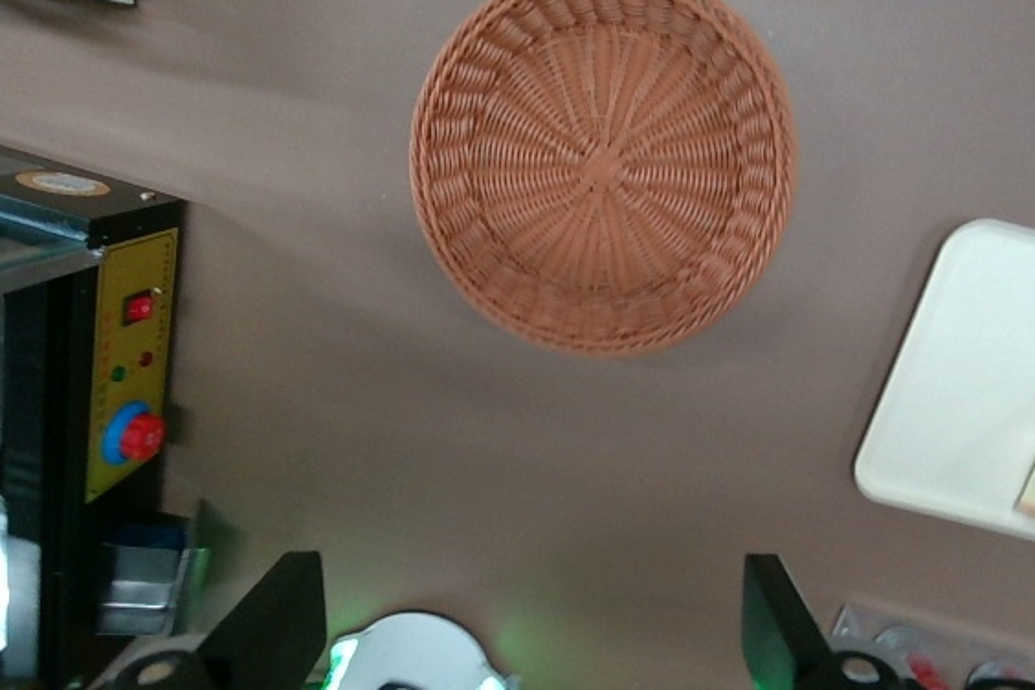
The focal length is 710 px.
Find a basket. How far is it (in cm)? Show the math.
Position in the image: (602, 155)
Edges: (410, 158), (797, 158)
Size in the image = 797 - 410 = 387 px
True size: about 29.2 cm
Depth = focal length * true size / size in the image = 710 * 29.2 / 387 = 53.6 cm
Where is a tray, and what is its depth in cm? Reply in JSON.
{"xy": [1010, 364], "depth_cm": 61.7}
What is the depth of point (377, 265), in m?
0.633
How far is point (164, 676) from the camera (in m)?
0.103
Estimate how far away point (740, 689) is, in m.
0.749
